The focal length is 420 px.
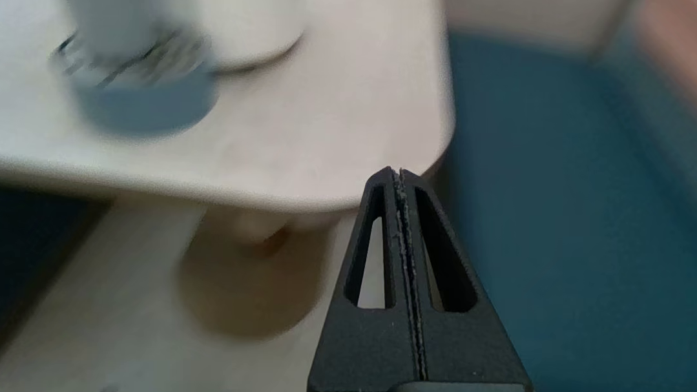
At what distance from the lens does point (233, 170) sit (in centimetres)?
35.2

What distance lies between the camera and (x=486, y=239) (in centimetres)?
72.0

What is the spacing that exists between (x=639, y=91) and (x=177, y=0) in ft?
3.82

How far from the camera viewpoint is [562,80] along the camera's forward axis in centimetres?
112.9

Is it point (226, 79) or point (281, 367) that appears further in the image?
point (281, 367)

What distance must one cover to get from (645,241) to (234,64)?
76.9cm

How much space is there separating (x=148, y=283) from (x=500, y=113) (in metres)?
0.97

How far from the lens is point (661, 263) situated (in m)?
0.71

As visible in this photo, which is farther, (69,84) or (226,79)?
(226,79)

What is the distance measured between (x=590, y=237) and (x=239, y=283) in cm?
80.0

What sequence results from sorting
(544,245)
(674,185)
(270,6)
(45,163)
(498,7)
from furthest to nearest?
(498,7)
(674,185)
(544,245)
(270,6)
(45,163)

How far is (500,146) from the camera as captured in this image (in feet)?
2.97

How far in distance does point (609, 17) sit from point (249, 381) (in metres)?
1.46

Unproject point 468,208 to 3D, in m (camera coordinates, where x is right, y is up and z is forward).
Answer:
(0.227, -0.023, 0.775)

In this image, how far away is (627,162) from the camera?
0.90 meters

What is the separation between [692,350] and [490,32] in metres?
1.03

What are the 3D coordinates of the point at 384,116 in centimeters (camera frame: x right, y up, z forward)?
(3.8, 8.1, 42.8)

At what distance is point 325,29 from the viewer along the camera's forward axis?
55.5 centimetres

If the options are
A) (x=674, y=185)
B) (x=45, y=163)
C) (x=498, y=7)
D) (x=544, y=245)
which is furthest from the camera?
(x=498, y=7)

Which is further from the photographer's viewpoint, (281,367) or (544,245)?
(281,367)

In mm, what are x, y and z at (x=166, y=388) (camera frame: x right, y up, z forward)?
(-386, -411, 883)

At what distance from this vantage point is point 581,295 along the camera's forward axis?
65.3cm

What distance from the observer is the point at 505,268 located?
0.68m
